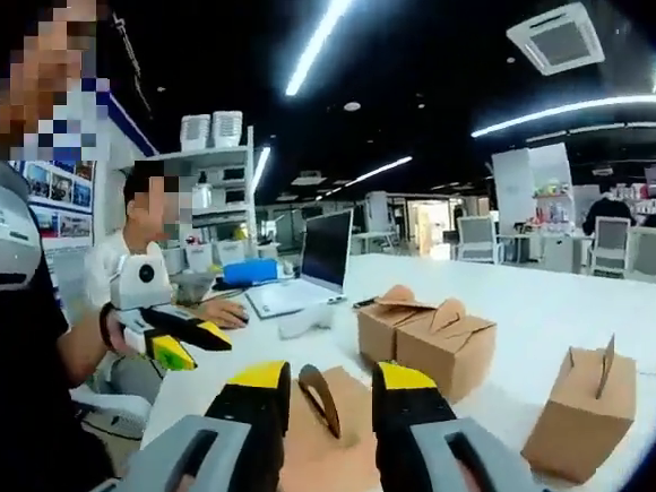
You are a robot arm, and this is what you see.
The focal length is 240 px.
nearer the camera? pixel (x=490, y=267) or pixel (x=223, y=115)
=> Looks like pixel (x=490, y=267).
What's the range from the camera to pixel (x=259, y=285)?
=> Looks like 0.97 m.
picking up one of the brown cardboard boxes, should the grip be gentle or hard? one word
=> Gentle
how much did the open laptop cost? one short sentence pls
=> I can't tell the laptop's price from a photo.
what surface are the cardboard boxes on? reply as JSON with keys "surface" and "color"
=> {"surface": "table", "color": "white"}
Which is nearest the camera out of the laptop near (x=325, y=251) and pixel (x=485, y=173)?
=> Should be the laptop near (x=325, y=251).
